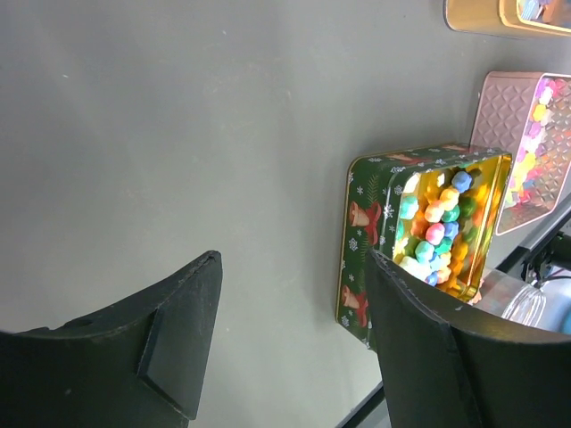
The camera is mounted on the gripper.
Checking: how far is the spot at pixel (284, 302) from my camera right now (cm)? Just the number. 29.1
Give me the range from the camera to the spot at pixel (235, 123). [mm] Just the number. 213
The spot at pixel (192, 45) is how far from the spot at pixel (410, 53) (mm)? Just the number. 184
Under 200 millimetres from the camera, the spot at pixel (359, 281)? No
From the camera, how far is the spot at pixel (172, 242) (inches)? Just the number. 8.4
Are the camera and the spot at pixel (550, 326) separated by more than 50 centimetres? Yes
